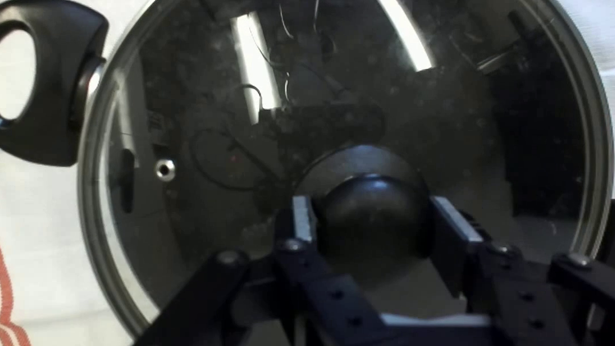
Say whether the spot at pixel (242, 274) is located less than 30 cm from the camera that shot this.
Yes
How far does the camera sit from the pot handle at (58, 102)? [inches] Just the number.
8.0
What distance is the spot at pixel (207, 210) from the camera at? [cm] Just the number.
20.6
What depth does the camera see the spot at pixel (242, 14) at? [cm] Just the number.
19.1
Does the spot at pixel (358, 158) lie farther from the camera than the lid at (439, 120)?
No
